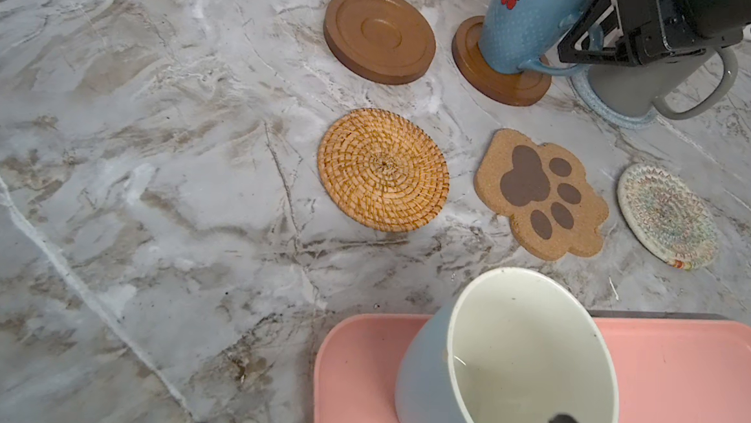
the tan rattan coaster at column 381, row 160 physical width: 10.5 centimeters
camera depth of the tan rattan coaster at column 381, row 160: 34.2 centimeters
